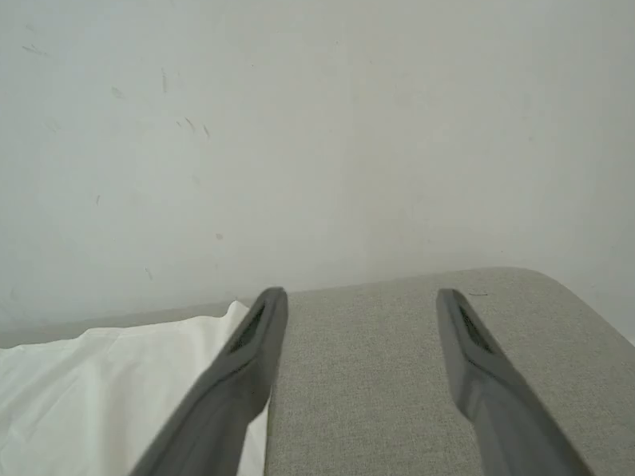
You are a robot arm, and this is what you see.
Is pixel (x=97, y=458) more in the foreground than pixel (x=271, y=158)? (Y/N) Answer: Y
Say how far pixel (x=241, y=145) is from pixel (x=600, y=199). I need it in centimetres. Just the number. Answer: 53.2
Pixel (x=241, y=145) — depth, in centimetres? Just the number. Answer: 55.0
